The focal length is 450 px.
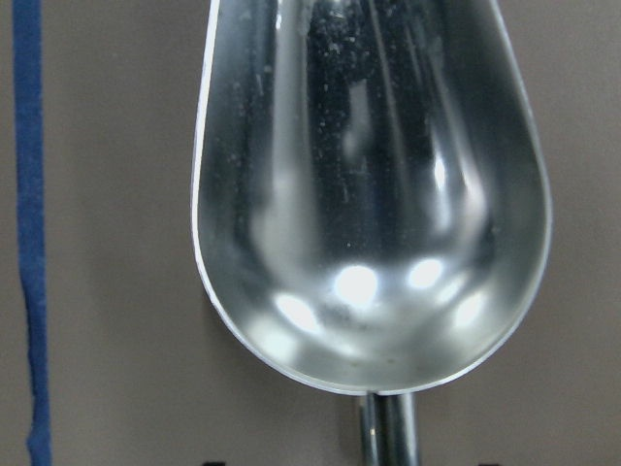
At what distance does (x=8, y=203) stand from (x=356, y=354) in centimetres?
13.4

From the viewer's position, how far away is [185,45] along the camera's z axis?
0.155 metres

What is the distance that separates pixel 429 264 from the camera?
6.00 inches

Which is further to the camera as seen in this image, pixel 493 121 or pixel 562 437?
pixel 562 437

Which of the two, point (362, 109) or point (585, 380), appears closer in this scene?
point (362, 109)

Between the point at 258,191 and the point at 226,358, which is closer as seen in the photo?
the point at 258,191

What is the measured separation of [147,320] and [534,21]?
177mm

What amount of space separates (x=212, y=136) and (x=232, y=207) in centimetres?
2.5

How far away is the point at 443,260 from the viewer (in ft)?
0.501

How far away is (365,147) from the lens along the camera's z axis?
151 mm

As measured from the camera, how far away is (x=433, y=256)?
15.3 cm

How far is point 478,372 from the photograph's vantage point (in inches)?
6.90

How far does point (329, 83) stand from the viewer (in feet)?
0.491

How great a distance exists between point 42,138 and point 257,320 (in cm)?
10.0

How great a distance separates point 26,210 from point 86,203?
2.2cm

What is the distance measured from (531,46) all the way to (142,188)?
14.8 cm

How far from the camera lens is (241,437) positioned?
17.6cm

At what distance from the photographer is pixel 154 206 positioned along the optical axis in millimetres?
163

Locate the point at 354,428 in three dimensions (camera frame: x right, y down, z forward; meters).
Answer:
(0.017, 0.078, 0.177)

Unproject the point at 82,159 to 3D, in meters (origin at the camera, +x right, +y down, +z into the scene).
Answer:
(-0.081, -0.026, 0.160)

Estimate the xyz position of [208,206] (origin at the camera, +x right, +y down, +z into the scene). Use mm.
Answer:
(-35, -8, 150)
